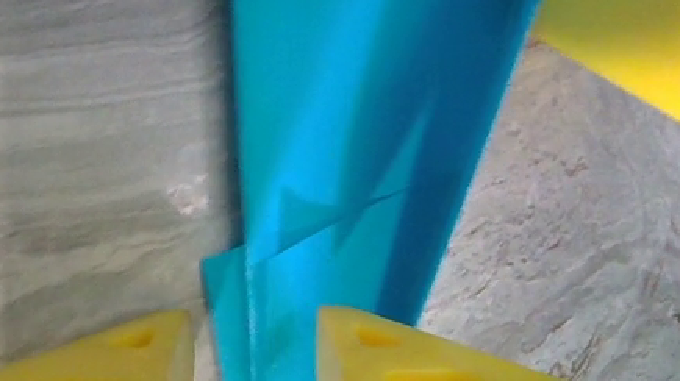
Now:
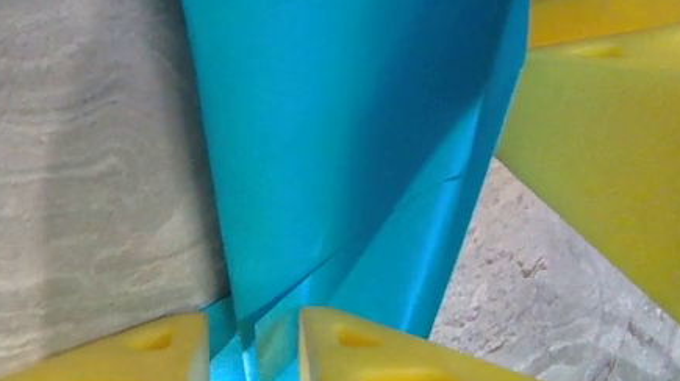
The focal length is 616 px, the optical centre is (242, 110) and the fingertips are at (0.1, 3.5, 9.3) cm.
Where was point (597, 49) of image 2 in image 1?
out of view
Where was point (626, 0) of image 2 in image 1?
out of view
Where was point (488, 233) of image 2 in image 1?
[531, 134]
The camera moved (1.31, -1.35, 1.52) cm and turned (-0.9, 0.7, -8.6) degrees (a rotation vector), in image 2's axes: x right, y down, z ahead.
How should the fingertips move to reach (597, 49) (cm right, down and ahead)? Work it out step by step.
In image 1: out of view, so can't triangulate
Depth by eye ≈ 8.3 cm
Right of the camera = (x - centre x) * depth / focal length = (597 - 242) * 8.3 / 616 = 4.8 cm
Down from the camera = (y - centre y) * depth / focal length = (49 - 110) * 8.3 / 616 = -0.8 cm
Offset = (right, down, depth) - fingertips = (4.8, -0.8, 8.3) - (0.1, 3.5, 9.3) = (4.7, -4.3, -1.0) cm
Between the fingers? no
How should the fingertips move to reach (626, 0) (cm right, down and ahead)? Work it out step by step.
In image 1: out of view, so can't triangulate
Depth by eye ≈ 10.1 cm
Right of the camera = (x - centre x) * depth / focal length = (626 - 242) * 10.1 / 616 = 6.3 cm
Down from the camera = (y - centre y) * depth / focal length = (0 - 110) * 10.1 / 616 = -1.8 cm
Offset = (right, down, depth) - fingertips = (6.3, -1.8, 10.1) - (0.1, 3.5, 9.3) = (6.2, -5.3, 0.8) cm
Between the fingers? no
